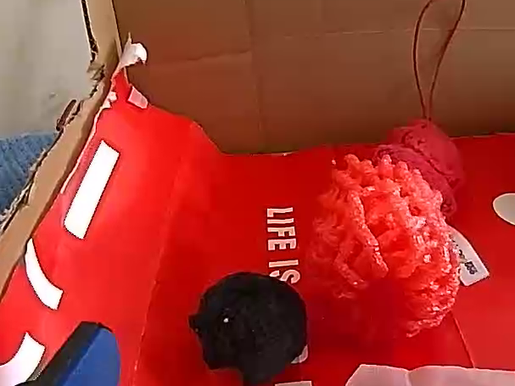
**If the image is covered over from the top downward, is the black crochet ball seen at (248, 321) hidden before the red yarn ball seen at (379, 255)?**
No.

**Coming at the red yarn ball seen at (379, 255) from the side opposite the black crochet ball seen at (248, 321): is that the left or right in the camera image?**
Right.

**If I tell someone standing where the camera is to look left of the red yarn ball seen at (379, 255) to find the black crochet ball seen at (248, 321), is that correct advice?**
Yes.

